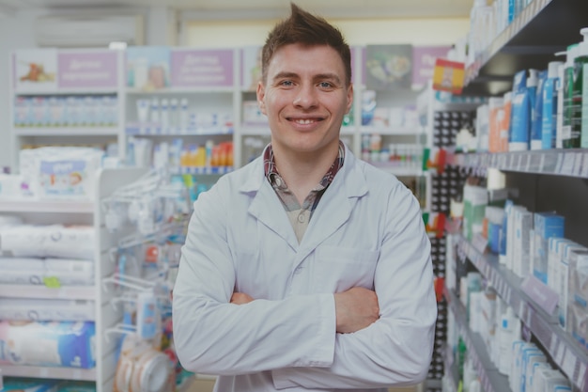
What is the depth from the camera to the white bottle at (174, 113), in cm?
630.5
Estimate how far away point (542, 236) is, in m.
1.887
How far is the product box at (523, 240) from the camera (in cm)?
213.7
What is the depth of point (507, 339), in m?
2.250
